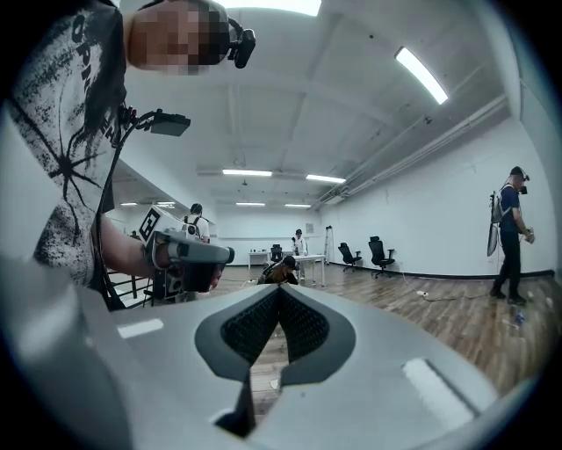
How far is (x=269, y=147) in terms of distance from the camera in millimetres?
3325

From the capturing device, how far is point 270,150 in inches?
136.11

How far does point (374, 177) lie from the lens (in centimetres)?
313.8

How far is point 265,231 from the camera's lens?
5.89 m

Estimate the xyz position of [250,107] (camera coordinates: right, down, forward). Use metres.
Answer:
(-0.620, -2.324, 2.193)

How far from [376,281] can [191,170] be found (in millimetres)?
5898

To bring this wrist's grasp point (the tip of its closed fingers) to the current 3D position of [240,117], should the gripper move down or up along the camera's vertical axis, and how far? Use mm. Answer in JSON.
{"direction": "up", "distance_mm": 2317}

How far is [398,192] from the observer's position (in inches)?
111.88

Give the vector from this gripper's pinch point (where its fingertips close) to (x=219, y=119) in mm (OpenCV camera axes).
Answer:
(-1362, -2304, 2262)

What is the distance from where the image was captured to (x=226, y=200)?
5.64m

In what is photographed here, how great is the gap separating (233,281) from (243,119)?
408.4cm

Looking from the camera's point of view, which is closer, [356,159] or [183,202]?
[183,202]

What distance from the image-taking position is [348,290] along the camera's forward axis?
2474mm

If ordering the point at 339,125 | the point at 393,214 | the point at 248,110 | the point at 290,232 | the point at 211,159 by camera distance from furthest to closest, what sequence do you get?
the point at 290,232, the point at 211,159, the point at 393,214, the point at 339,125, the point at 248,110

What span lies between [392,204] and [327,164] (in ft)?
7.53

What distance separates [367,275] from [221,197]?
6.08 meters

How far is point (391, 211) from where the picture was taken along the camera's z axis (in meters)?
3.08

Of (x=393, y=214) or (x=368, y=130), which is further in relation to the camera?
(x=393, y=214)

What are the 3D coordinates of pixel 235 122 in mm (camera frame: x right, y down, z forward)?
(-1018, -2229, 2507)

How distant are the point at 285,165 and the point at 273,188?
52.81 inches

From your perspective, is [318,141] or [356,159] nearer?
[318,141]

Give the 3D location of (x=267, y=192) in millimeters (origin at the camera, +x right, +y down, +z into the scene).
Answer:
(-590, -1241, 5574)

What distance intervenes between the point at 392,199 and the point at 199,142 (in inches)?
211.66

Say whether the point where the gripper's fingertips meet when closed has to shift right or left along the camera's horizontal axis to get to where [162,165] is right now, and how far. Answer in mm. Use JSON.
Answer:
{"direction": "left", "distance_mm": 2510}

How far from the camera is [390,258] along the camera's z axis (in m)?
3.00

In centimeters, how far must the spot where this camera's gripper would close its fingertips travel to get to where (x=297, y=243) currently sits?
352.3

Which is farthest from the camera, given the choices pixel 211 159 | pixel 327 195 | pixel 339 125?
pixel 327 195
